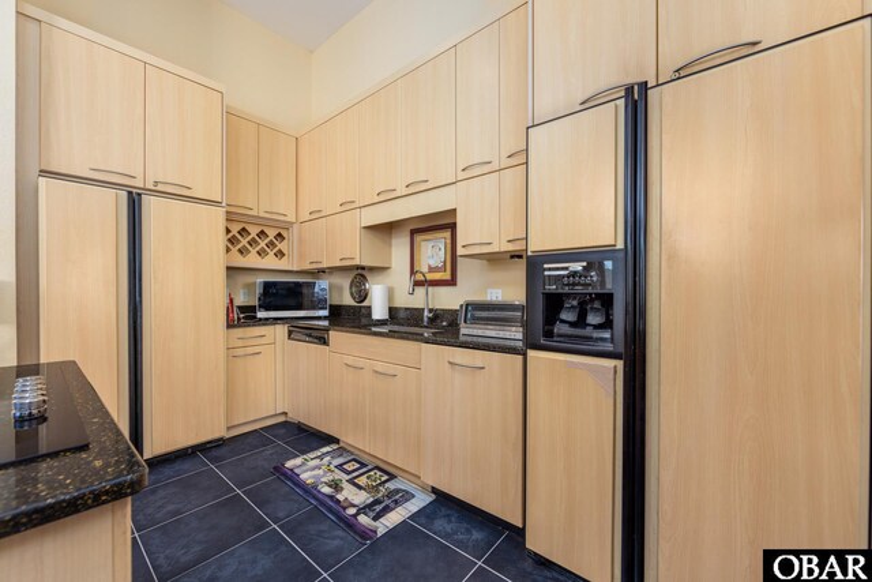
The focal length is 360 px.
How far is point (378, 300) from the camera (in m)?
2.840
